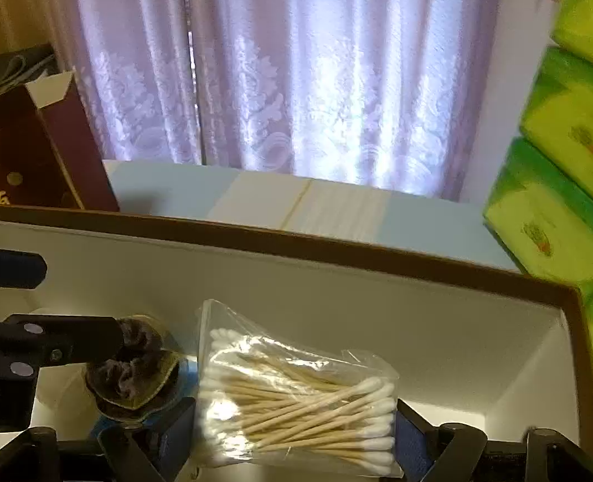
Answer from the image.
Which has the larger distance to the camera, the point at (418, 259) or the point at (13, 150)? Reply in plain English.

Between the point at (13, 150) and the point at (418, 259), the one that lies farther from the camera is the point at (13, 150).

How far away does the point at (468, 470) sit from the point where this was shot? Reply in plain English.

As far as I can tell, the point at (468, 470) is 2.5 inches from the camera.

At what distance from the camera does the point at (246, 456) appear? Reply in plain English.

In camera coordinates, the point at (246, 456) has a depth of 4.0 inches.

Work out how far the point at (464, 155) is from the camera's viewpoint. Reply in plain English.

The point at (464, 155) sits 43.6 inches from the camera.

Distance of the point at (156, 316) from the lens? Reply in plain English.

The camera depth at the point at (156, 316) is 8.6 inches.

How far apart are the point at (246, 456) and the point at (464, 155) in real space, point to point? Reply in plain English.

The Euclidean distance from the point at (246, 456) to the point at (464, 155) measures 46.1 inches.

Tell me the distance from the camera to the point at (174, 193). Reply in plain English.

In this image, the depth of the point at (174, 193) is roughly 13.4 inches.

